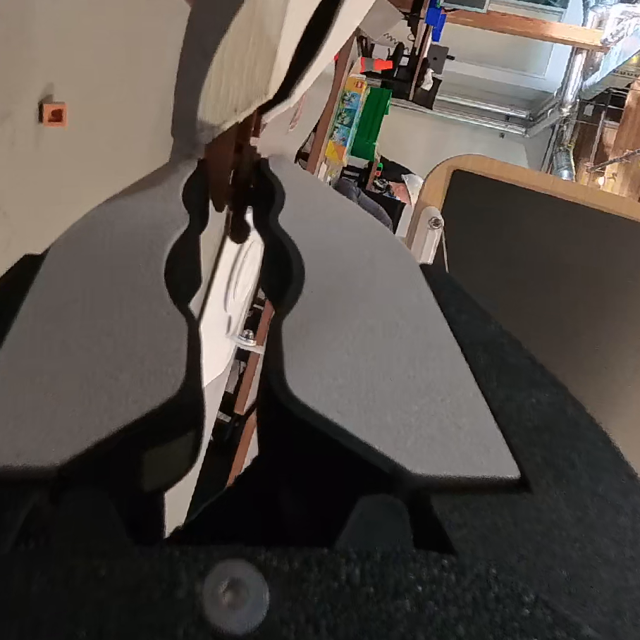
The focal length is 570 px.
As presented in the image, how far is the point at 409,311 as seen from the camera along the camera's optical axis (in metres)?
0.090

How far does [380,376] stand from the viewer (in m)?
0.081

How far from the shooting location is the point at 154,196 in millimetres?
104

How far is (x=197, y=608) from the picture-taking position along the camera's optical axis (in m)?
0.055

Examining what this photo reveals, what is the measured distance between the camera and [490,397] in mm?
81

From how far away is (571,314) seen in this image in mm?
590

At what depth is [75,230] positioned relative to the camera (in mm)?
94

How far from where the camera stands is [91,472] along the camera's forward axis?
66 millimetres

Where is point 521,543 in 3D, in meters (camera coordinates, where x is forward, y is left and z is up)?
(0.068, -0.019, -0.021)

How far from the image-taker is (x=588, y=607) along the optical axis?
0.213 ft
